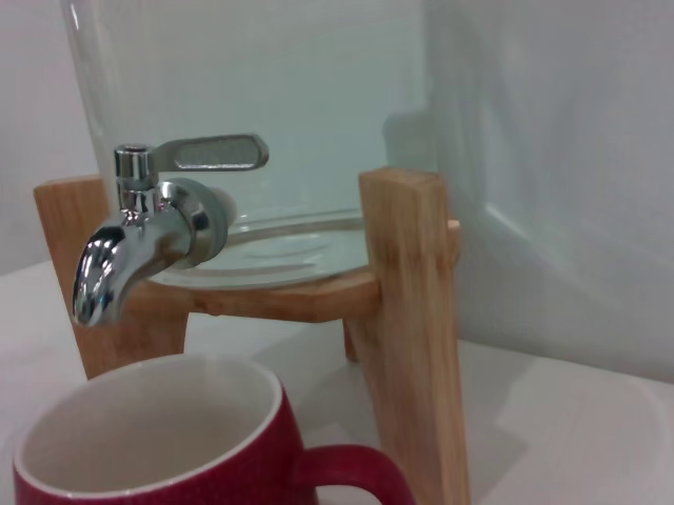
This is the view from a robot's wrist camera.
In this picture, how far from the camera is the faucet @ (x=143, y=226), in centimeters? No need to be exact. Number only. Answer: 22
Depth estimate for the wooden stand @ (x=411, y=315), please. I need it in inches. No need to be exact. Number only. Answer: 9
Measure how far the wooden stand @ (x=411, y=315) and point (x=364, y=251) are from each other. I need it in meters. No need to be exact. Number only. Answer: 0.03
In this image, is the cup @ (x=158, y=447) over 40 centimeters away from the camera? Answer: no
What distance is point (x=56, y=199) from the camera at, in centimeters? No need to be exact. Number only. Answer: 30
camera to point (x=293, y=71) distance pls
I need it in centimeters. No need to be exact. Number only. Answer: 23
